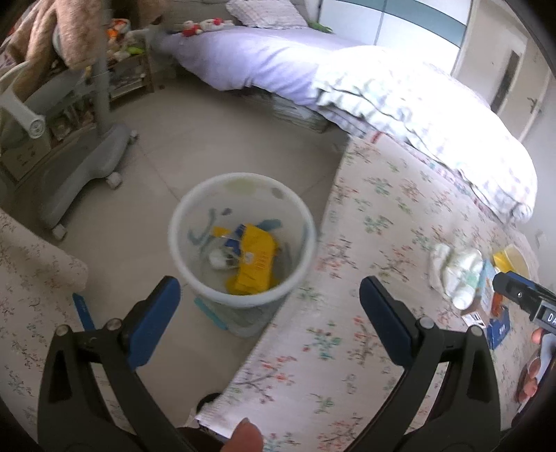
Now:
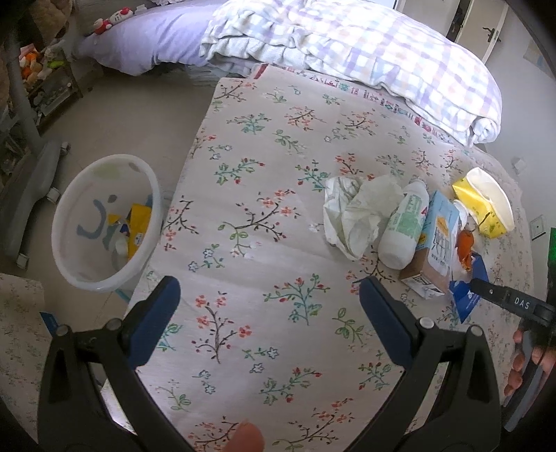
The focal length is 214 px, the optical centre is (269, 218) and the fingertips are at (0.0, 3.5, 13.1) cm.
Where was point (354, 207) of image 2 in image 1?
[454, 266]
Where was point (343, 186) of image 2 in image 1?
[444, 250]
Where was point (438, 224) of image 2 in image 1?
[486, 282]
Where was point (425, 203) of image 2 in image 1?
[481, 267]
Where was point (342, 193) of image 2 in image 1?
[444, 255]
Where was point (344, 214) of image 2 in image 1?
[446, 269]
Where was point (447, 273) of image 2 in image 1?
[488, 313]
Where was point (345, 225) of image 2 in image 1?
[446, 276]
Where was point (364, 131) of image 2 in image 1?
[445, 207]
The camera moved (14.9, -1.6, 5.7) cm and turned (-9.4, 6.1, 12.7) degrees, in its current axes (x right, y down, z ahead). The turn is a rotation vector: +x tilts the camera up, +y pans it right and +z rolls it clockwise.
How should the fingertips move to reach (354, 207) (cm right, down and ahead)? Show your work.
Same point in image 1: (454, 266)
Lens distortion: too large to triangulate
Depth ≈ 17.4 cm
Right of the camera ≈ 7.3 cm
Down from the camera ≈ -1.0 cm
Offset = (right, down, depth) − fingertips = (7.3, -1.0, 17.4) − (0.0, 3.5, 13.1) = (7.3, -4.5, 4.3) cm
Would closing now pinch that exact spot? no
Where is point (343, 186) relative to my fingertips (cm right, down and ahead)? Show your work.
Same point in image 1: (444, 250)
Lens distortion: too large to triangulate
Depth ≈ 18.9 cm
Right of the camera ≈ 6.9 cm
Down from the camera ≈ -3.0 cm
Offset = (right, down, depth) − fingertips = (6.9, -3.0, 18.9) − (0.0, 3.5, 13.1) = (6.9, -6.5, 5.8) cm
Would closing now pinch that exact spot? no
